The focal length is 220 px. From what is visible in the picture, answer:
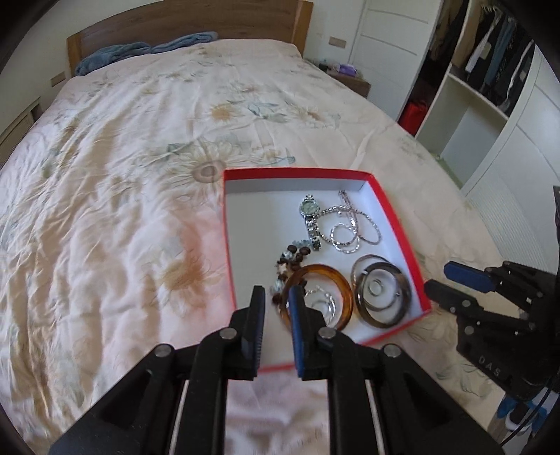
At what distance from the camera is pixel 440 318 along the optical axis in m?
0.21

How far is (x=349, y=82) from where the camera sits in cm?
126.1

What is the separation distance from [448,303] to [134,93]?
2.735 feet

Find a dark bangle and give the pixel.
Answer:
(406, 290)

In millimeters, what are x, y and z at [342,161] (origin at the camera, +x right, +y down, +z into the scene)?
(107, -122, 327)

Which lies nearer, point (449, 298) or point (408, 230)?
point (449, 298)

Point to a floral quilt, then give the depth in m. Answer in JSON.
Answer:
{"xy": [139, 174], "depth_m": 0.262}

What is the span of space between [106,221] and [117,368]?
0.609 feet

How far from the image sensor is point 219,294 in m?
0.20

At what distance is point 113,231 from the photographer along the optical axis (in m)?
0.22

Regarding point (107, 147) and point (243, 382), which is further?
point (107, 147)

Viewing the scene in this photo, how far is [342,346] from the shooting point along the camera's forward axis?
2.71 inches

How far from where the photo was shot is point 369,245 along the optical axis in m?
0.25

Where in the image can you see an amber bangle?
(345, 290)

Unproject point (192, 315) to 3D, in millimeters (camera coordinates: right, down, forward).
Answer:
(-80, 76, 184)

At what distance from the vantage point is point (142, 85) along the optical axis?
0.50m

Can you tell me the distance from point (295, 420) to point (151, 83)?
89.7cm

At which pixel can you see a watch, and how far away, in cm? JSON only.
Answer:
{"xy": [310, 209], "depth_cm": 26.2}

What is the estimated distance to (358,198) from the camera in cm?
29.2

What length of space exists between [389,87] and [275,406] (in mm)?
1786

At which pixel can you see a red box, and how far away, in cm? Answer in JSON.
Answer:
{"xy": [298, 172], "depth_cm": 25.3}

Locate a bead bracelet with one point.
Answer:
(294, 255)

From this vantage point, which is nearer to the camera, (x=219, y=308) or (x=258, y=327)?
(x=258, y=327)
